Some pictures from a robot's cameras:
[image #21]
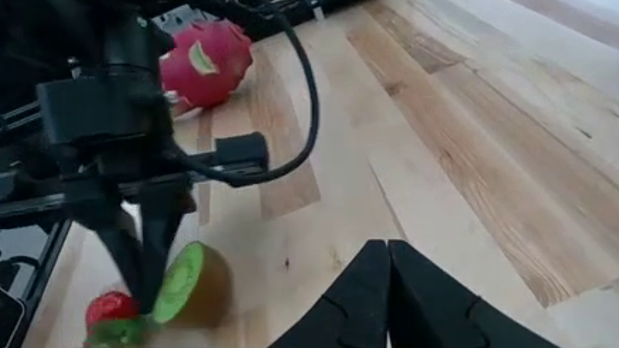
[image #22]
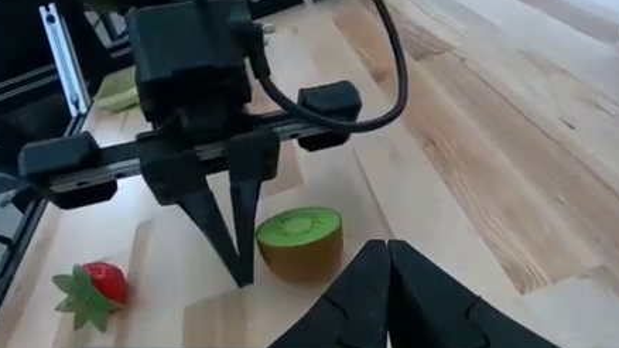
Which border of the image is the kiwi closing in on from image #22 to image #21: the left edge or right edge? Left edge.
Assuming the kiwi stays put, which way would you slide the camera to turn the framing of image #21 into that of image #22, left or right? Left.
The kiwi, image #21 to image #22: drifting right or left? Right.
